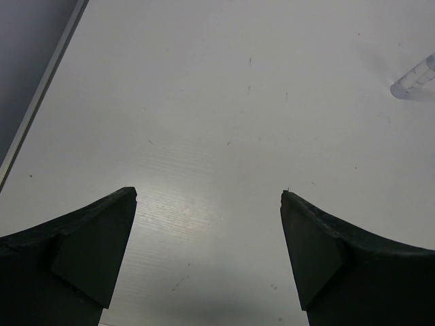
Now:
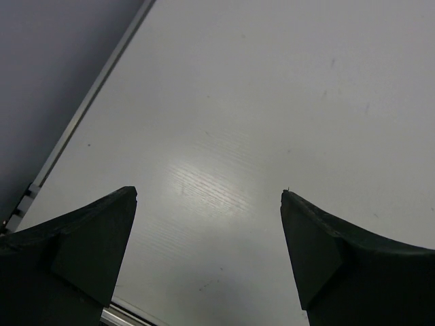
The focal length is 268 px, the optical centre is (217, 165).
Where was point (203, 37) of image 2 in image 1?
[129, 54]
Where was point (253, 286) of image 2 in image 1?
[222, 273]
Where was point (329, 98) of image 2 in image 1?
[254, 90]
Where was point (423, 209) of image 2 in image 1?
[350, 169]
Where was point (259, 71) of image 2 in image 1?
[187, 77]
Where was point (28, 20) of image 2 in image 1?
out of view
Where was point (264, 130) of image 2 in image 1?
[202, 129]
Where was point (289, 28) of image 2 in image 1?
[207, 35]
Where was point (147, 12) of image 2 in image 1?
[69, 38]
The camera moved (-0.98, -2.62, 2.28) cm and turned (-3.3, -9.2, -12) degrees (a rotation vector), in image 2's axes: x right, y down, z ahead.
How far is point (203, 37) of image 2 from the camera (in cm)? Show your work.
Same point in image 1: (129, 54)
Lens distortion: small
Without the rotation = (129, 54) rotated by (3.3, 9.2, 12) degrees = (199, 28)
Parallax in y = 28 − 37 = -9 px, too small to triangulate
Estimated depth ≈ 41.5 cm
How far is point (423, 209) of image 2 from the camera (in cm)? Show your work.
Same point in image 1: (350, 169)
Lens distortion: small
Without the rotation = (350, 169) rotated by (3.3, 9.2, 12) degrees = (406, 188)
Parallax in y = 188 − 209 = -21 px
Pixels from centre = 188 − 165 = 23 px
Depth = (focal length × move down − pixels from centre × move ahead) ÷ parallax = (268 × (-2.62) − 23 × 2.28) ÷ (-21) = (-702.16 − 52.44) ÷ (-21) = -754.6 ÷ (-21) = 35.9 cm
